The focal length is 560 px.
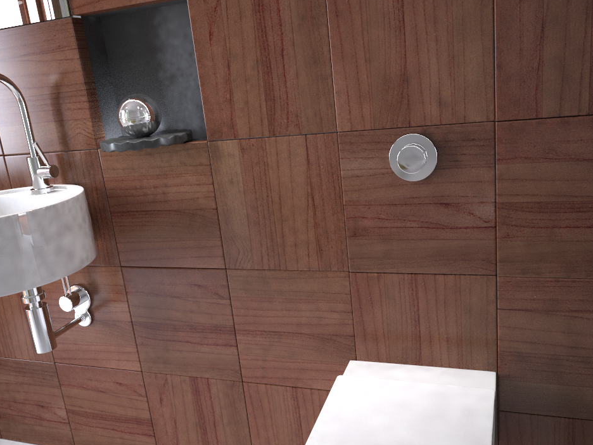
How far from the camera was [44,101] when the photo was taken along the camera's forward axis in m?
1.44

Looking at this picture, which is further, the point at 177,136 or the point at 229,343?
the point at 229,343

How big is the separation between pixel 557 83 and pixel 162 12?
0.92 metres

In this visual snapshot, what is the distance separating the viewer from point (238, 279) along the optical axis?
139 cm

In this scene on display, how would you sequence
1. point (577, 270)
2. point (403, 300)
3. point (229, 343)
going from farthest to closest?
point (229, 343), point (403, 300), point (577, 270)

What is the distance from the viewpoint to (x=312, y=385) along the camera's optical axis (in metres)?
1.41

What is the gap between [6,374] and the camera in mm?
1782

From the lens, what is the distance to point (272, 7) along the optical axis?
3.86 ft

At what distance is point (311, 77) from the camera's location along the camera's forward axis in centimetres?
119

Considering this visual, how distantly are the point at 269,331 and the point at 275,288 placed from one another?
0.40ft

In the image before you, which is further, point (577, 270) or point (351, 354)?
point (351, 354)

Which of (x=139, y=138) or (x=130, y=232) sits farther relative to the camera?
(x=130, y=232)

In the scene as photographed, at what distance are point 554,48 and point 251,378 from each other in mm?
1026

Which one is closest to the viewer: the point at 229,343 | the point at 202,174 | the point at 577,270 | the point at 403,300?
the point at 577,270

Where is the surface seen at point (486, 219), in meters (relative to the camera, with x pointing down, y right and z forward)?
(-0.01, 0.39, 1.15)

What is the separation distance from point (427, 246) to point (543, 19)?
1.59 ft

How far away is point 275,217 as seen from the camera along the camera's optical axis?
1.31 meters

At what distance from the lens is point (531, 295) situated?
1.15 meters

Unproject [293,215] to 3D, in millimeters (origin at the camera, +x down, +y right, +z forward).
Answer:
(-17, -8, 1293)

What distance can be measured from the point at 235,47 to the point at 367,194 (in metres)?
0.43

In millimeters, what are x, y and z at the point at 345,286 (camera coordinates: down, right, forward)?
(149, 113, 1299)

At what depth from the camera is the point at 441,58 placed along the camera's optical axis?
1092mm

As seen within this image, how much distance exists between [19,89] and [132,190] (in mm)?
366
